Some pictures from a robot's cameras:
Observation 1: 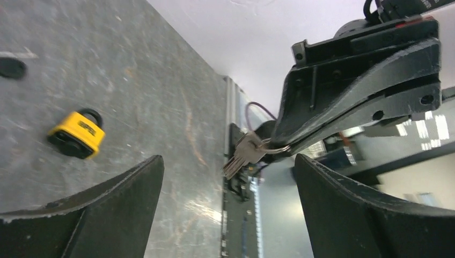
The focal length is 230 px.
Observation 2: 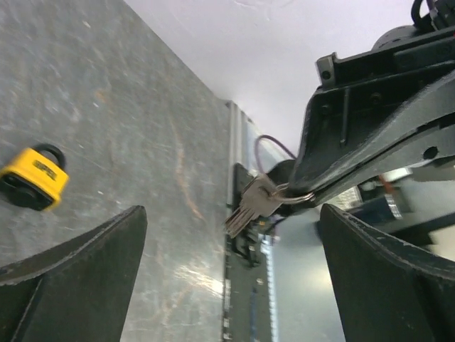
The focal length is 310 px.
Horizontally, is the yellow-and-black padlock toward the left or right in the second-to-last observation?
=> Left
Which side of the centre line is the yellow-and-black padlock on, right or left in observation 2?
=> Left
